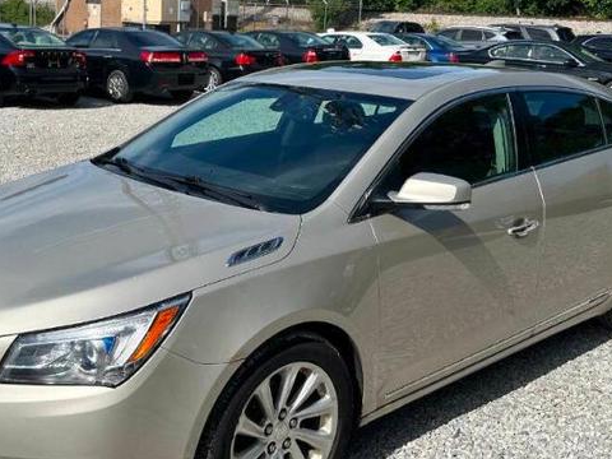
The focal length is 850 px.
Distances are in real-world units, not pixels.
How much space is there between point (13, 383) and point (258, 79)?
2.30m

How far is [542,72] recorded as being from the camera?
15.3 ft

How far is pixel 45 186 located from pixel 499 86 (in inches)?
86.8

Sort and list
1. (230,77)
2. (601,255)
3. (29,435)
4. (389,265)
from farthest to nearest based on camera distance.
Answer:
(230,77), (601,255), (389,265), (29,435)

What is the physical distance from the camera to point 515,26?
28.3 metres

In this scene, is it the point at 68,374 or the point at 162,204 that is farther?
the point at 162,204

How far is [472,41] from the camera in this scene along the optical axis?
27469 mm

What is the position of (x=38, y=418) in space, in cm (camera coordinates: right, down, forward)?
(-81, 57, 258)

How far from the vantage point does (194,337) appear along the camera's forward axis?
107 inches

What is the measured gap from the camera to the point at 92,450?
2.61m

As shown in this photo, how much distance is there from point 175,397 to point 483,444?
1.66 m

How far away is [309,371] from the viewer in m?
3.10

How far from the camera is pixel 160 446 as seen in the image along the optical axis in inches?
107

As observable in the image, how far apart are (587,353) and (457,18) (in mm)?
45910

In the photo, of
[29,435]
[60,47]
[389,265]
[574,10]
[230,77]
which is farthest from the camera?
[574,10]

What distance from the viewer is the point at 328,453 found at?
10.7 feet

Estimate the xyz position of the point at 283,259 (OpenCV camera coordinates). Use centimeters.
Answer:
(-8, 10, 297)

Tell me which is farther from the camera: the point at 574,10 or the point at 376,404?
the point at 574,10

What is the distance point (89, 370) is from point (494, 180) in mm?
2086

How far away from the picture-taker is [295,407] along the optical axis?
122 inches

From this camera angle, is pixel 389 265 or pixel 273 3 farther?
pixel 273 3

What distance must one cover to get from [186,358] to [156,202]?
0.91 metres

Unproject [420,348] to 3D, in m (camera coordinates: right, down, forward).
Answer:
(0.46, 0.48, 3.55)
